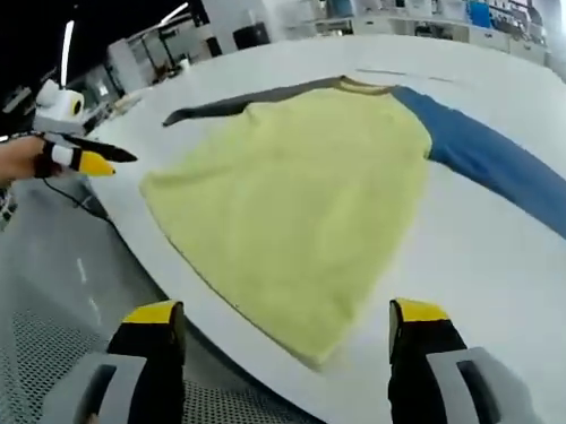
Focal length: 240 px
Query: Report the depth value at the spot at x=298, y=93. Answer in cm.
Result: 43.4 cm or so.
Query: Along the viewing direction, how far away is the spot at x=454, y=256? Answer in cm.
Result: About 15.3 cm.
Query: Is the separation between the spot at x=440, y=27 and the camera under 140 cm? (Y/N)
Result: N
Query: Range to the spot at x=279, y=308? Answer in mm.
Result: It's about 169 mm away.
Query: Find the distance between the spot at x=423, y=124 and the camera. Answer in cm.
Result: Maybe 26.8 cm.
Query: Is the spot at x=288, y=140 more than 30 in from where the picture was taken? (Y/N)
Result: N
